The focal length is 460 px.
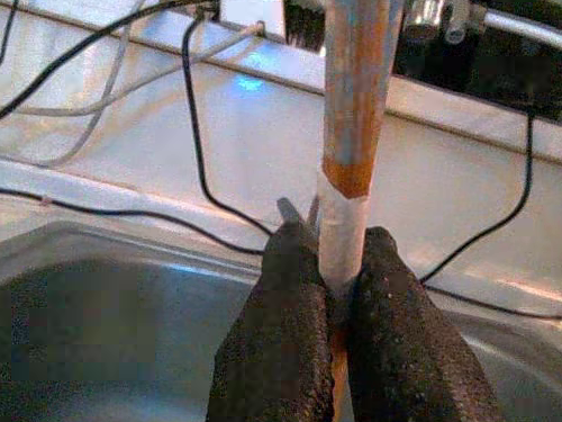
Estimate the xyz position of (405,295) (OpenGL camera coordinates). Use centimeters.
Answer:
(2.0, -1.4, -7.1)

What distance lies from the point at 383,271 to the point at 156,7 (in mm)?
466

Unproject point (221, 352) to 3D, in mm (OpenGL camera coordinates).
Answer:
(-9, -21, -67)

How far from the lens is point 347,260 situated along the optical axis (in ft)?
0.25

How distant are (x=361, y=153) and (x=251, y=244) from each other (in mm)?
455

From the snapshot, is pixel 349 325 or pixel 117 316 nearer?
pixel 349 325

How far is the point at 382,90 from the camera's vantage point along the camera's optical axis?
63 mm

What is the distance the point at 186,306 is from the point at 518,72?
1.566ft

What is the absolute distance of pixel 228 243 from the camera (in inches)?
20.25

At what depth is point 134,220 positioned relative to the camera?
516 mm

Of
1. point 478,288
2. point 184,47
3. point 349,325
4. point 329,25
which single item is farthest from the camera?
point 478,288

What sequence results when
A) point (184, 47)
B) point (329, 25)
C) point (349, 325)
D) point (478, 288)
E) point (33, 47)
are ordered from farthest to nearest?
point (478, 288), point (33, 47), point (184, 47), point (349, 325), point (329, 25)

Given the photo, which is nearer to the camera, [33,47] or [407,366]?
[407,366]

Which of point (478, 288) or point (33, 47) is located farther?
point (478, 288)

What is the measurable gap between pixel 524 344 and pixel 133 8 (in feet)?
1.73

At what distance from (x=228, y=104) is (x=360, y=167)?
1.510 ft

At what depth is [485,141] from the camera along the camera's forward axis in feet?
1.69

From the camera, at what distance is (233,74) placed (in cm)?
50.3

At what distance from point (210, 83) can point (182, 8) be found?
8.9 cm

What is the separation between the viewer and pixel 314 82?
1.620 ft

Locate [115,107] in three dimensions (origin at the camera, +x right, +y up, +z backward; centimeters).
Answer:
(-18.1, 11.3, -49.6)

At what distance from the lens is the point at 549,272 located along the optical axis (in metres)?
0.56

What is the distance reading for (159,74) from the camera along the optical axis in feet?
1.45
